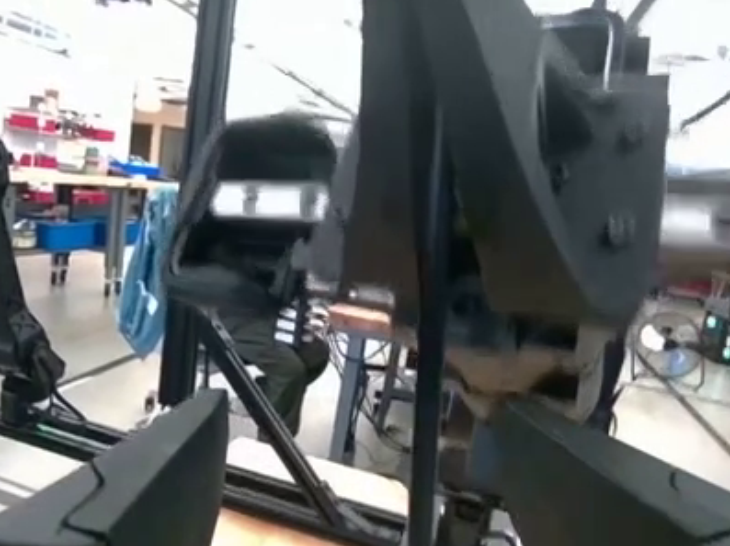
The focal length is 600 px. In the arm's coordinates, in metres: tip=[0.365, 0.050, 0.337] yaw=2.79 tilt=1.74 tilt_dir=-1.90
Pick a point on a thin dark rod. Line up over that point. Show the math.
Thin dark rod: pixel (434, 223)
Going straight down, the gripper lands at: (369, 414)
Offset right in the picture ≈ 0.009 m
Offset up in the picture ≈ 0.014 m
Picture right, in the arm's axes = (cos(yaw), sin(yaw)) = (cos(2.79), sin(2.79)) = (-0.939, 0.344)
Picture up, in the arm's axes = (-sin(yaw), cos(yaw)) = (-0.344, -0.939)
Move = offset right * picture right + offset up * picture up = 0.009 * (-0.939, 0.344) + 0.014 * (-0.344, -0.939) = (-0.013, -0.010) m
New position = tip + move = (0.365, 0.050) + (-0.013, -0.010) = (0.352, 0.040) m
Distance to move = sqrt((-0.013)^2 + (-0.010)^2) = 0.016 m
Lined up before the move (within 0.02 m)? 0.016 < 0.02, so yes
